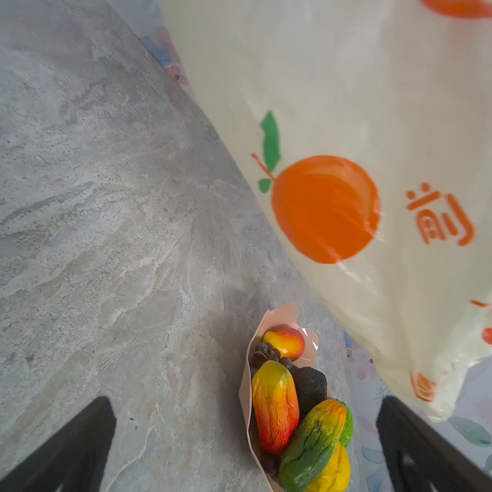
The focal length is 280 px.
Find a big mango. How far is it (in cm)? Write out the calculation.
Position in the image: (275, 404)
Endpoints: (268, 361), (283, 450)
Size in the image = √((283 − 268)² + (450 − 361)²) = 90 px
True size ≈ 10.0 cm
Distance from the camera = focal length × true size / size in the image = 280 × 10.0 / 90 = 31.1 cm
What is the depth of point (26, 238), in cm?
22.7
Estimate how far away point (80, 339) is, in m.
0.24
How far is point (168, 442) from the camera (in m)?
0.28
